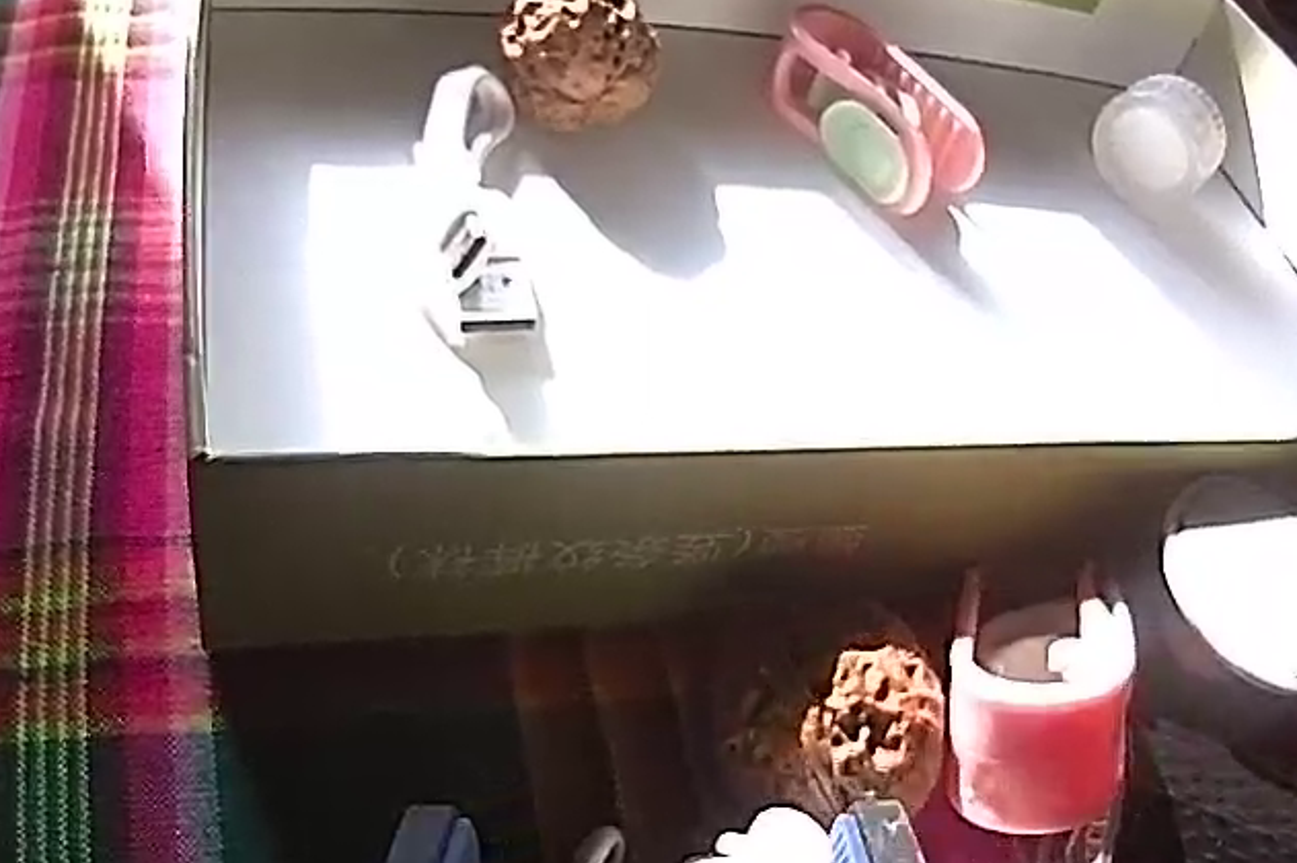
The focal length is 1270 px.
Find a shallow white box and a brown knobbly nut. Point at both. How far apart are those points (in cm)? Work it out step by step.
Shallow white box: at (654, 541), depth ≈ 14.7 cm
Brown knobbly nut: at (874, 726), depth ≈ 14.0 cm
Difference in the image plane ≈ 3.2 cm
Depth difference = 14.7 - 14.0 = 0.7 cm
Total distance = sqrt(difference in the image plane^2 + depth difference^2) = sqrt(3.2^2 + 0.7^2) = 3.3 cm
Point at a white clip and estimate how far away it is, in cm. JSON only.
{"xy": [479, 243], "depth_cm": 19.1}
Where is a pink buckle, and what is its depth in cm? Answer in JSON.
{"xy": [880, 130], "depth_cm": 22.7}
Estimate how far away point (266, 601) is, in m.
0.14
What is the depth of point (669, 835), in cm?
15.0
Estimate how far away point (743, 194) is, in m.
0.23
